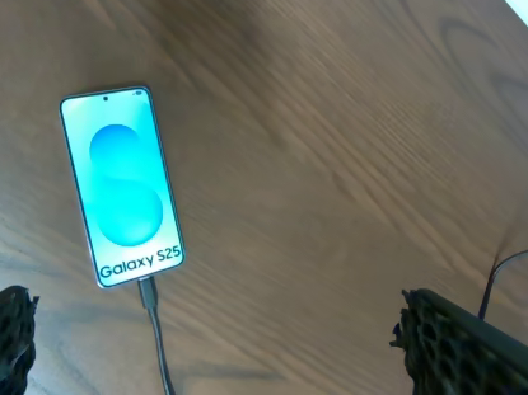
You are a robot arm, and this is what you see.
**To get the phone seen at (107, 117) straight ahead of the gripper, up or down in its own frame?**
down

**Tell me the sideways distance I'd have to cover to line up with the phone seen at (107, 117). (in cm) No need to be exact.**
8 cm left

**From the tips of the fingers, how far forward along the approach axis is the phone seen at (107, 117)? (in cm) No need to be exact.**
22 cm

